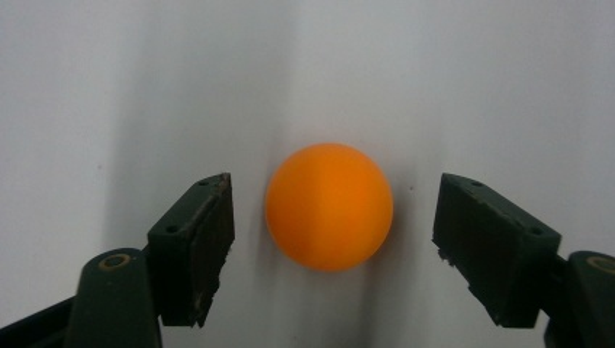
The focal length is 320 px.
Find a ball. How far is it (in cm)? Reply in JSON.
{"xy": [329, 208], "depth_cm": 8.8}
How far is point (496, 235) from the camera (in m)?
0.069
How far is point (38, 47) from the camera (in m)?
0.136
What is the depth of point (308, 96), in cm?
12.5
